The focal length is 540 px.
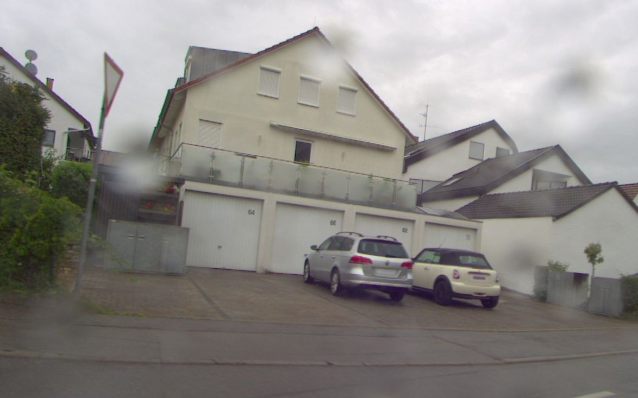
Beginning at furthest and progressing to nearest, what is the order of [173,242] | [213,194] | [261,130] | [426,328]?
[261,130]
[213,194]
[173,242]
[426,328]

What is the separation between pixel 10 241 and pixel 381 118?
19.5 m

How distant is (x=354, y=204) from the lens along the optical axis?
60.5 ft

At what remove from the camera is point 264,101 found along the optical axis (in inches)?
919

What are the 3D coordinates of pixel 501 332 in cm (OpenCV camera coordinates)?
(335, 235, 943)

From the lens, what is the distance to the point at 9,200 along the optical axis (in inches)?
287

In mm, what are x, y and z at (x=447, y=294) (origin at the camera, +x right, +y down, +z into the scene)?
(3221, 2302, 13043)

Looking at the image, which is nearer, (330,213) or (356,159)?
(330,213)

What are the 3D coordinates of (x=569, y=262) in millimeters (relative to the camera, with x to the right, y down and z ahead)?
(9408, 2271, 19030)

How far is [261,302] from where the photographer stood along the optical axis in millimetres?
10269

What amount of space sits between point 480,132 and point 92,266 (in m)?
28.8

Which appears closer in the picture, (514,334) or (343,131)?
(514,334)

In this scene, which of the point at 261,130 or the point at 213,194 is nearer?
the point at 213,194

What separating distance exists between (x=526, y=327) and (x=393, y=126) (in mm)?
15734

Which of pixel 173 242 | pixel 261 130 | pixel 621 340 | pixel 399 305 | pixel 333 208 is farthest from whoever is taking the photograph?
pixel 261 130

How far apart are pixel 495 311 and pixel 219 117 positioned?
14.0m

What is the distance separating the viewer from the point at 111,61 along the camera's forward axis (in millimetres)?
7613

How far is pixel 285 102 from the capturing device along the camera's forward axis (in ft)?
77.6

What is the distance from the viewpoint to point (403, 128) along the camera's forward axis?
82.7ft

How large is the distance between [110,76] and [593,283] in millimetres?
14641

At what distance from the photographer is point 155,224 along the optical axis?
13701 mm

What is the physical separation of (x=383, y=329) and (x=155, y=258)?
6493 mm

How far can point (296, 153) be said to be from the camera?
23.8 metres
